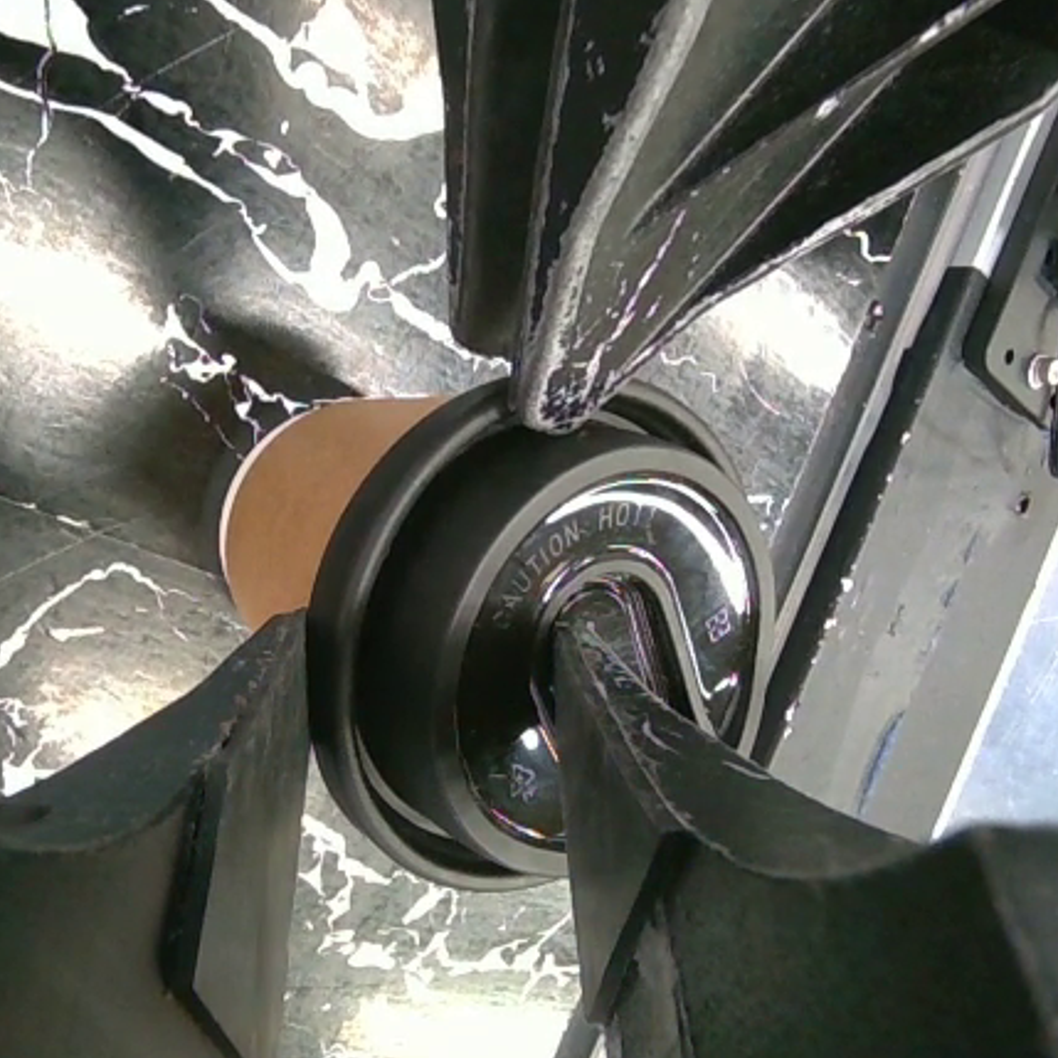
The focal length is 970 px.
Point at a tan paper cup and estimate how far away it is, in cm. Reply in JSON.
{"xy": [292, 489], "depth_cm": 18.0}
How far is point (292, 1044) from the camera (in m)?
0.262
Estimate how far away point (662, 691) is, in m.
0.161
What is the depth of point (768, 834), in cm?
7.1
